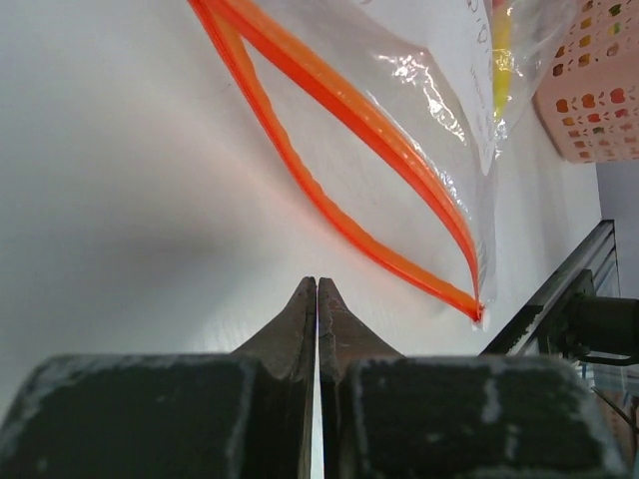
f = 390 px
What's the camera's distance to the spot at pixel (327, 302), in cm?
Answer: That's 11.5cm.
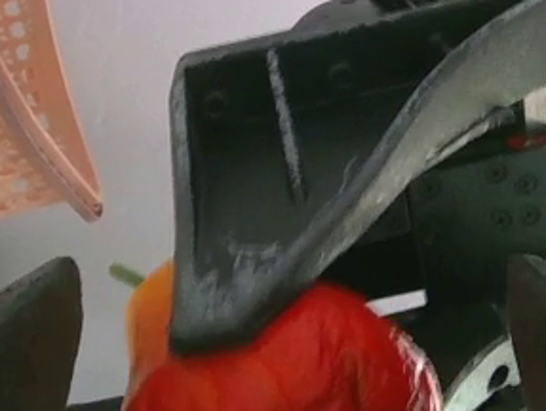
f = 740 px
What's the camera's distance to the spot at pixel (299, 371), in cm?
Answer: That's 11.4cm.
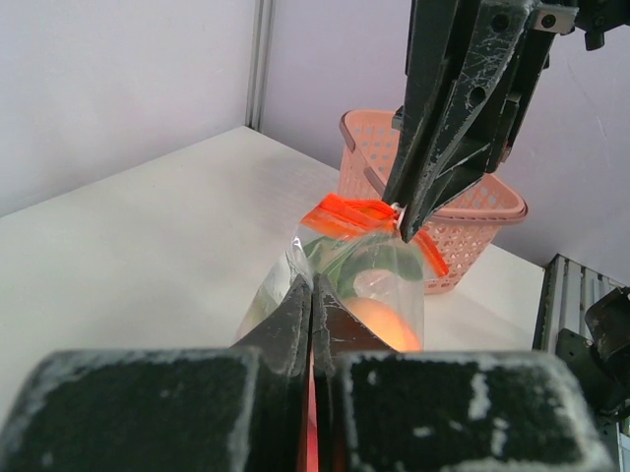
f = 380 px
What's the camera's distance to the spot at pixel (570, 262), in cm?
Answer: That's 71.5cm.
